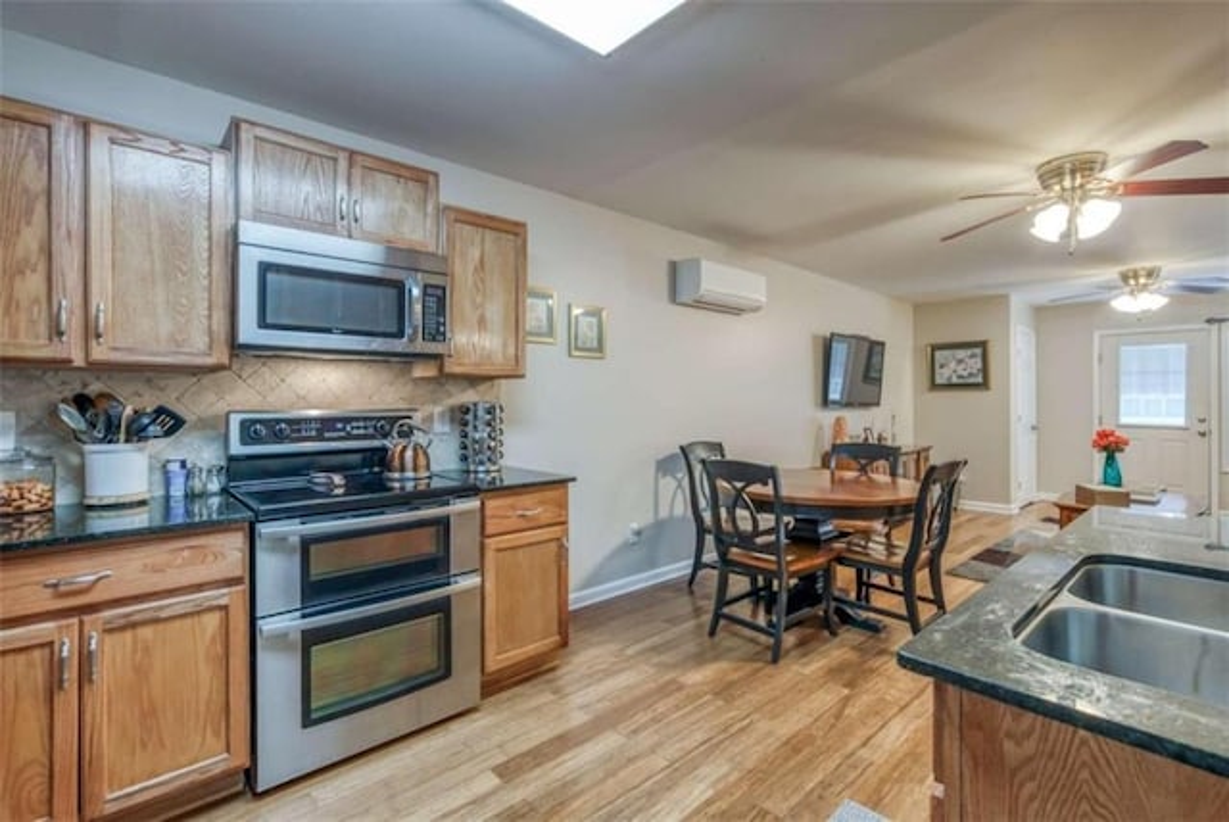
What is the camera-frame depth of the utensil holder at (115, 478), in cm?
191.2
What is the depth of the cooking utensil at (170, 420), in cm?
203.9
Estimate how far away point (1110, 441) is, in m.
4.652
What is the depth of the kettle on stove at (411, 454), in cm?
243.8
